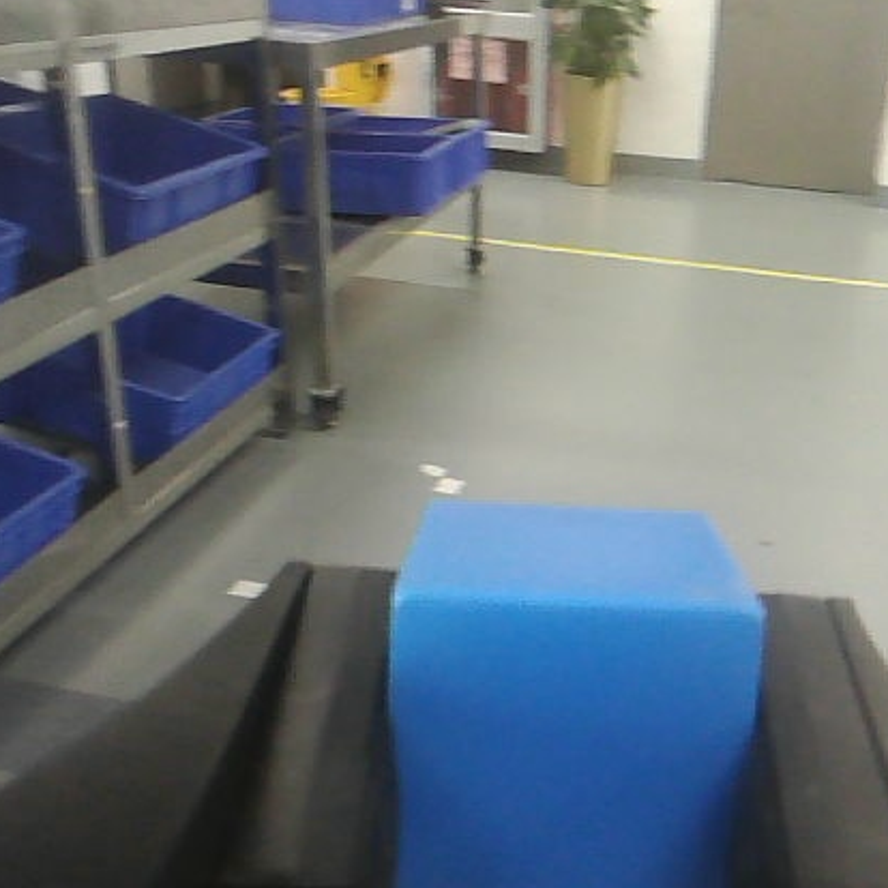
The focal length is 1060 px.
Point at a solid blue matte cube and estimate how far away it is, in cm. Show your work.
Location: (578, 646)
Endpoints: (394, 714), (752, 730)
Span in the image = √((752 - 394)² + (730 - 714)²) = 358 px
Physical span ≈ 3.2 cm
Distance = focal length × physical span / span in the image = 1060 × 3.2 / 358 = 9.5 cm
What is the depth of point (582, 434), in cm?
248.2
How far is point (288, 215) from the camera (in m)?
2.375
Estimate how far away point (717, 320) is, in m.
3.261
